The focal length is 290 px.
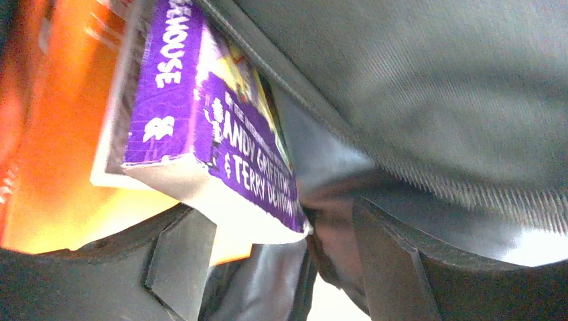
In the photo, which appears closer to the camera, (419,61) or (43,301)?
(43,301)

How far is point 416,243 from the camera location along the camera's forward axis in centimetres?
8.3

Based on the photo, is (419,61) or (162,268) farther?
(419,61)

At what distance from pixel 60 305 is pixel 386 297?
0.086m

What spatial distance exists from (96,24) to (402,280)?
5.75 inches

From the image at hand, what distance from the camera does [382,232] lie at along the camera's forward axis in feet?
0.323

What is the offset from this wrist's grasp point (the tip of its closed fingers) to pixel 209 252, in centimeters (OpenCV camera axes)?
(-3.3, 1.9, -2.8)

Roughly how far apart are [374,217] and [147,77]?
0.089 metres

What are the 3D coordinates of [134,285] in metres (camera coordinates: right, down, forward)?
(-0.034, 0.027, 0.063)

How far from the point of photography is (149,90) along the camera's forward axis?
0.080 metres

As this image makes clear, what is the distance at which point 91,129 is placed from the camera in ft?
0.392

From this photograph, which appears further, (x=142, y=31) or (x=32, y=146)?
(x=142, y=31)

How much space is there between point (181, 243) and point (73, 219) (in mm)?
61

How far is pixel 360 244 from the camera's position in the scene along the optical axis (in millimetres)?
128

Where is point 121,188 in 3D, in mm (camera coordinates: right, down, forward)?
(-78, 12, 134)

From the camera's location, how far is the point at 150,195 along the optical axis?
0.147 meters

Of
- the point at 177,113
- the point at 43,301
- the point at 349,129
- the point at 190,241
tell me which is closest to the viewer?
the point at 43,301

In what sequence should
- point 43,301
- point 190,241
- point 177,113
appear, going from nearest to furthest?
point 43,301
point 177,113
point 190,241

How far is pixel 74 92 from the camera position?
112mm

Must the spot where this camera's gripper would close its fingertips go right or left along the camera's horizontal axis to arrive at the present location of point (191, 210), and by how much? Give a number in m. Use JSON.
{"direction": "left", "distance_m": 0.036}

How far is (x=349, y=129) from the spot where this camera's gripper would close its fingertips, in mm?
51

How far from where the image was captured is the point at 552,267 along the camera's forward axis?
1.54 inches

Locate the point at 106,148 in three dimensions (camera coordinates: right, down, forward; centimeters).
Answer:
(-8.0, -0.6, 12.5)

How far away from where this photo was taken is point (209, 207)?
9.7cm

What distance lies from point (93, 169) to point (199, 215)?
0.178ft

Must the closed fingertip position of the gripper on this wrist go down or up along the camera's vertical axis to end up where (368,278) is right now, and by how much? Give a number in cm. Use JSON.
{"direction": "down", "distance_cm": 2.7}

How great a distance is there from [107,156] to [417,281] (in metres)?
0.129
